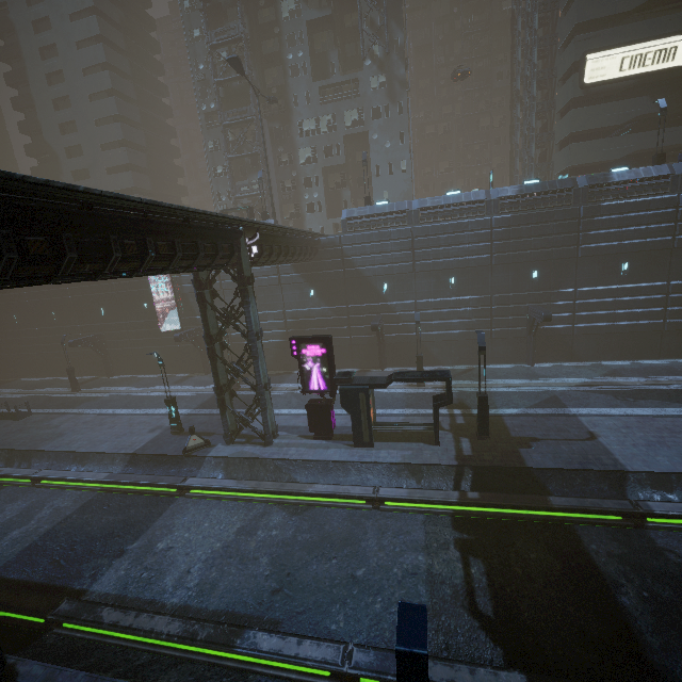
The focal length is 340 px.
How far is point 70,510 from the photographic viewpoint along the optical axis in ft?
57.1

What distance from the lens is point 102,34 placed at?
4338 cm

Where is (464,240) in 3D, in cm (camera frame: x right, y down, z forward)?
(973, -796, 2697)

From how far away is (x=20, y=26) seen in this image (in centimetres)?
4497

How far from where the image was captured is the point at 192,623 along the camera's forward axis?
34.0ft

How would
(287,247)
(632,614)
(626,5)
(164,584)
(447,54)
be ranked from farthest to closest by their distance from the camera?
1. (447,54)
2. (626,5)
3. (287,247)
4. (164,584)
5. (632,614)

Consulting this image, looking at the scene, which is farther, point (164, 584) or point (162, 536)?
point (162, 536)

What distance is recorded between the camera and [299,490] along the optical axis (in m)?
16.0

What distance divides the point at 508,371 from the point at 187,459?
78.1 ft

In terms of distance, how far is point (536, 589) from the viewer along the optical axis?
11.1m

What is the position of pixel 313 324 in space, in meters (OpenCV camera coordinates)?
(-2.50, -1.52, 31.39)

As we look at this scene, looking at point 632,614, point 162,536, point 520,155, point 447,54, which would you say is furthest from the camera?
point 447,54

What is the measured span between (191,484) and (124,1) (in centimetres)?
6543

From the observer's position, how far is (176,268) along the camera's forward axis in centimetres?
1309

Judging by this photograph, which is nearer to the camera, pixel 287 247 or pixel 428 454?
pixel 428 454

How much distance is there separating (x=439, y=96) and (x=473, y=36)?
9.03m

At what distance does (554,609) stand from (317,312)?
24.8 meters

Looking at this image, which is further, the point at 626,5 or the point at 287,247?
the point at 626,5

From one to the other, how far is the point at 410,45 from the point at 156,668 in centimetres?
7691

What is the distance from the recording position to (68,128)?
157 ft

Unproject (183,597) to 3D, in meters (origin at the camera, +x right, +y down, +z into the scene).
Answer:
(-5.56, 9.07, 12.07)

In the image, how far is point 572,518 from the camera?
44.1 feet

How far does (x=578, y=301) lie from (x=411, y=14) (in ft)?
197
